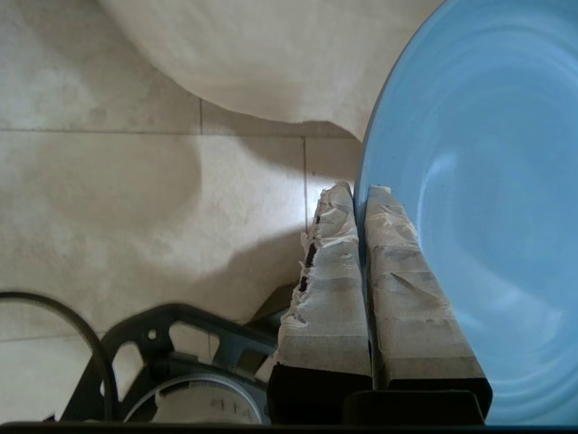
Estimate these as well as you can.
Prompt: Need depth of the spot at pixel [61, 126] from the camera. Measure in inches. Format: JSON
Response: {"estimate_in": 26.1}

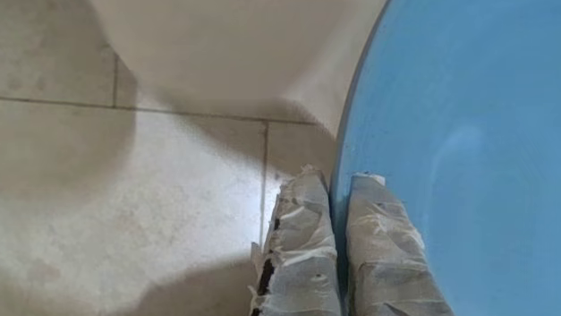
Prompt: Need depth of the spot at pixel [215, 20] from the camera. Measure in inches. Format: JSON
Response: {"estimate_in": 14.1}

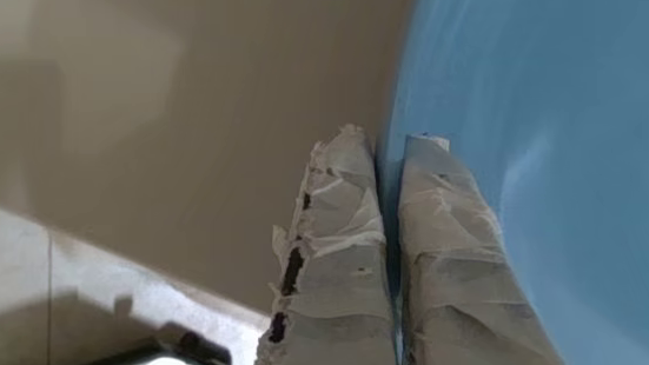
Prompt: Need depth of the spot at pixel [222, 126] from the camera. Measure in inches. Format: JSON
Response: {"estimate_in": 7.4}

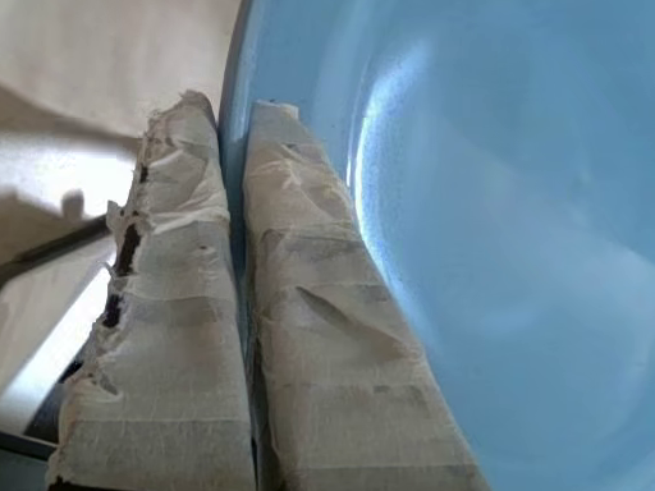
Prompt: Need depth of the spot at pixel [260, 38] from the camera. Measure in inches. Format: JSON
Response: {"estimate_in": 5.7}

